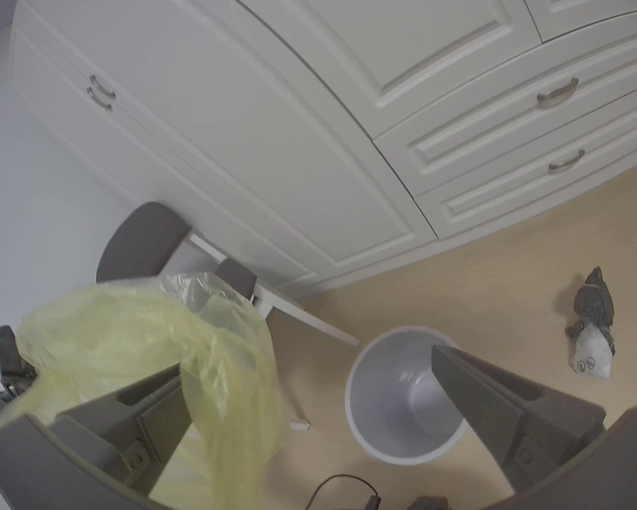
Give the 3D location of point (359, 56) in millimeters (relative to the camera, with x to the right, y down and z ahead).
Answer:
(68, -334, 285)

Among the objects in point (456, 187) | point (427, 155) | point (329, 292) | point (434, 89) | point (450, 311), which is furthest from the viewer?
point (329, 292)

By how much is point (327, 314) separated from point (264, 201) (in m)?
0.52

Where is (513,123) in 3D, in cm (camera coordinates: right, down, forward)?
(39.0, -25.6, 29.9)

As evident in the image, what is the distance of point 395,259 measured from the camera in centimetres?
71.5

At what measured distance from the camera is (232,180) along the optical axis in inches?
21.53

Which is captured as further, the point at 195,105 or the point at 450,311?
the point at 450,311

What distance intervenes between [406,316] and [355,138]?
51.6 cm

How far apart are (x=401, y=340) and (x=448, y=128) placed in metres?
0.42

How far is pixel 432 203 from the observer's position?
0.50 m

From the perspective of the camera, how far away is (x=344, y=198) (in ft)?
1.78

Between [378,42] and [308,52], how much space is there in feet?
0.40

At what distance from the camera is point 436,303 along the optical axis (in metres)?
0.58

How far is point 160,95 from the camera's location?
1.200 feet

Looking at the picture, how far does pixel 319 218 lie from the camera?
61.4 centimetres

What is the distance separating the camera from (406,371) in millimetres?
475

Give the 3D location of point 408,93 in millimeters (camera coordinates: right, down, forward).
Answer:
(162, -288, 319)

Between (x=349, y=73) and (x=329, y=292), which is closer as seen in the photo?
(x=349, y=73)

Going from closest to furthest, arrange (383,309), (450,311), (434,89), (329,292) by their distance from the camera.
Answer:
1. (434,89)
2. (450,311)
3. (383,309)
4. (329,292)

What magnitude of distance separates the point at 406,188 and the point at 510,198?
0.922 ft

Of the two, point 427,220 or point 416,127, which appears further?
point 427,220

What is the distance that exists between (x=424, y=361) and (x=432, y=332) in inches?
7.22

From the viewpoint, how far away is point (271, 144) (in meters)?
0.45
